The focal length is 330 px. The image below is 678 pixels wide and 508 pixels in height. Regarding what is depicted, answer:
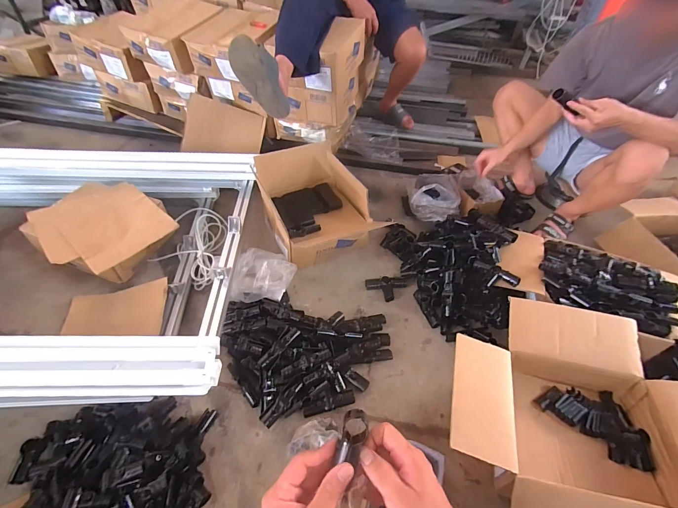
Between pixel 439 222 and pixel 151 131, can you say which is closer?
pixel 439 222

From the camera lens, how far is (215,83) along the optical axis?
1.384 meters

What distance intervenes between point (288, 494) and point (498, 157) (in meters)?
1.273

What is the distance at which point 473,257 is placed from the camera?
1.022 metres

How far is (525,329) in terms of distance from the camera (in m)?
0.806

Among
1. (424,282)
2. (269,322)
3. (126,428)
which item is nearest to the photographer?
(126,428)

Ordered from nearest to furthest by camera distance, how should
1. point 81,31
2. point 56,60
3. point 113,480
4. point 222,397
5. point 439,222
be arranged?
point 113,480
point 222,397
point 439,222
point 81,31
point 56,60

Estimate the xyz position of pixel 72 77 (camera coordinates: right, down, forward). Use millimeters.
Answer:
(-1613, -1071, 1986)

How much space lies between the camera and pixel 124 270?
3.422 feet

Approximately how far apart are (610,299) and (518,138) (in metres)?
0.686

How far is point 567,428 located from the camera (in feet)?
2.451

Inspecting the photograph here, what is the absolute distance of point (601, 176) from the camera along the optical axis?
1.078 metres

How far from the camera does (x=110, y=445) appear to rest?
2.293ft

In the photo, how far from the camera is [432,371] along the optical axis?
2.928 feet

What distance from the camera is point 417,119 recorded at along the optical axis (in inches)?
81.03

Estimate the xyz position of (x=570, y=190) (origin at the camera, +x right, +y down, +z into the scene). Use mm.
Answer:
(954, -261, 1350)

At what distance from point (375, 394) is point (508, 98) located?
132.0 cm

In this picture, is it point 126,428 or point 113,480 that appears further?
point 126,428

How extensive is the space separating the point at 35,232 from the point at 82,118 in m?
1.085

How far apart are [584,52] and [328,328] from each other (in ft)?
4.377

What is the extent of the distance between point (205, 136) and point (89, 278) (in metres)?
0.701

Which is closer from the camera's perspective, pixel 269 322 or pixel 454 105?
pixel 269 322

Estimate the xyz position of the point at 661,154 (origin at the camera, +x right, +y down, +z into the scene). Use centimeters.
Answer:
(94.8, -29.3, 96.1)
